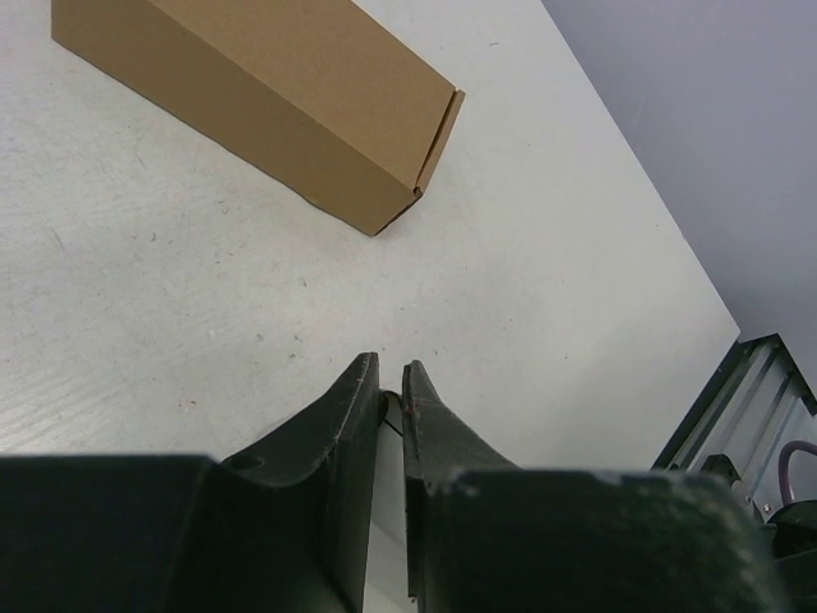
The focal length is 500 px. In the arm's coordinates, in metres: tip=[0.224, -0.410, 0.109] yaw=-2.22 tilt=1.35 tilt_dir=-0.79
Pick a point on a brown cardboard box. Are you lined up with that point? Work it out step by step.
Brown cardboard box: at (301, 86)
Where the gripper would land, going straight down: (279, 424)
Error right in the picture ≈ -0.026 m (measured in the arm's xy plane; from this camera angle, the point appears right of the landing spot)
Error up in the picture ≈ 0.141 m
Picture right, in the arm's axes = (cos(yaw), sin(yaw)) = (cos(-2.22), sin(-2.22)) = (-0.605, -0.797)
Picture up, in the arm's axes = (-sin(yaw), cos(yaw)) = (0.797, -0.605)
Move = error right × picture right + error up × picture up = -0.026 × (-0.605, -0.797) + 0.141 × (0.797, -0.605) = (0.128, -0.065) m
Target = tip + move = (0.224, -0.410) + (0.128, -0.065) = (0.352, -0.475) m
Length of the move = √(0.128² + (-0.065)²) = 0.144 m
Lined up (within 0.02 m)? 0.144 ≥ 0.02, so no
